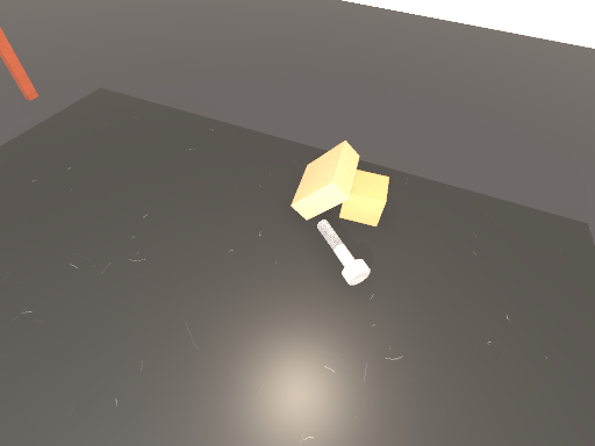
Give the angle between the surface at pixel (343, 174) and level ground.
40°
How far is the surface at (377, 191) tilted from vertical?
90°
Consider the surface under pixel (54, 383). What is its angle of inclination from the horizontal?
0°
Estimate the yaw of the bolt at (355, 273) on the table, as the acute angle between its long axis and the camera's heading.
31°
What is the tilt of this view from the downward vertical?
41°
